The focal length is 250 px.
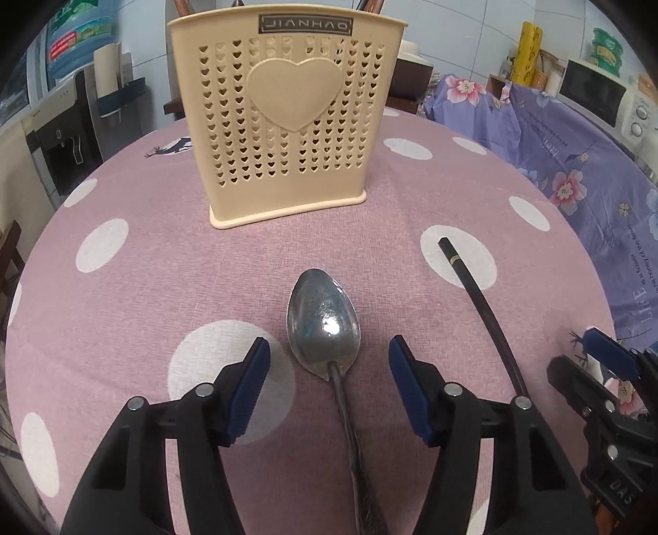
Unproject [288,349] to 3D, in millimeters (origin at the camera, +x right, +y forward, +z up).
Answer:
(-21, 127, -38)

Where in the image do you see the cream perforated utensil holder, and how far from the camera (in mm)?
[284,123], 132 mm

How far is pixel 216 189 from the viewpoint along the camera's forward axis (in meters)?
0.153

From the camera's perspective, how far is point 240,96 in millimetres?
108

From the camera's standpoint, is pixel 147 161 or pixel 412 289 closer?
pixel 412 289

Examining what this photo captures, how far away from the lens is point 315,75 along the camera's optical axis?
111mm

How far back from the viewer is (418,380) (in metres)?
0.081

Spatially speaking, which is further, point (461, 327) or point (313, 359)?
point (461, 327)

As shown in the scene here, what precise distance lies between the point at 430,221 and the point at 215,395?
0.202 m

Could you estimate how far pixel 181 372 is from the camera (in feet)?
0.365

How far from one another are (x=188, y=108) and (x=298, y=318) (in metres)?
0.134

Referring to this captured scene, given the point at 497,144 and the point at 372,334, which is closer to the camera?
the point at 372,334

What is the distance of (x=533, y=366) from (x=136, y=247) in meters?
0.314

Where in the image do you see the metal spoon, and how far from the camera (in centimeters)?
(323, 323), 11.7 centimeters

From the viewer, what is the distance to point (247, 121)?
0.123 m

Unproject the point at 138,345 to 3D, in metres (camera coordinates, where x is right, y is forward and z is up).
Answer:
(-0.115, 0.116, -0.042)

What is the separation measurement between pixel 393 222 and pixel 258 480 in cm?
19.7

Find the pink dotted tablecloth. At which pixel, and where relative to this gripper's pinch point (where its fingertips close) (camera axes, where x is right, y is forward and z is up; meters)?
(136,296), offset (-0.132, 0.005, 0.021)

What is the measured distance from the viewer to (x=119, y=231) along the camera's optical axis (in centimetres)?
17.2

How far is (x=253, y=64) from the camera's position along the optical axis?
9.5cm
